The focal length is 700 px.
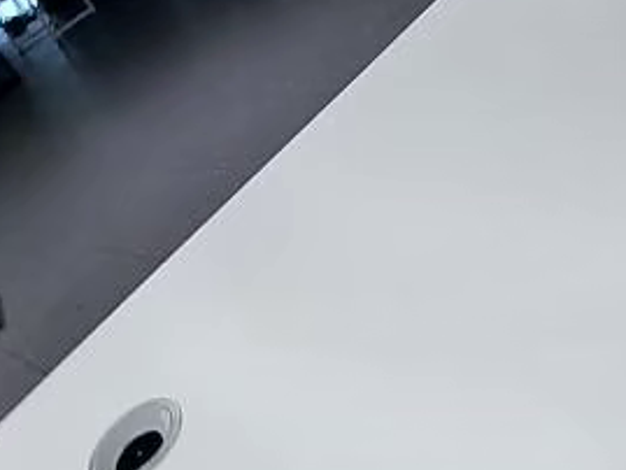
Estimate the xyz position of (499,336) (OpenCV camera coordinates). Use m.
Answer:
(0.091, 0.049, 0.333)

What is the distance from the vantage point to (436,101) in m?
0.562

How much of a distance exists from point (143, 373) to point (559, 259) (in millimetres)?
270

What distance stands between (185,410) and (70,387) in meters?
0.117

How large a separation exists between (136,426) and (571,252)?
0.267 m

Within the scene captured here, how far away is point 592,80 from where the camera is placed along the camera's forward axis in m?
0.468

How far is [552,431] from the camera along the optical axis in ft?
0.900

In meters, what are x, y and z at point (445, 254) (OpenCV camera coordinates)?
(0.077, 0.011, 0.403)

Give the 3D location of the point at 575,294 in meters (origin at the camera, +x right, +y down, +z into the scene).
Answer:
(0.127, 0.028, 0.327)

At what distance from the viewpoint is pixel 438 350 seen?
34.7 centimetres

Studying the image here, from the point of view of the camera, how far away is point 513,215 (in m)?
0.398

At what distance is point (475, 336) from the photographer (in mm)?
341

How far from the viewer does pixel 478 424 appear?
0.973ft

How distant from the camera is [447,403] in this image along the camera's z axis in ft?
1.035

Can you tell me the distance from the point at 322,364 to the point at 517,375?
0.117 meters

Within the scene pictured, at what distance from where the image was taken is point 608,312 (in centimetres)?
30.7
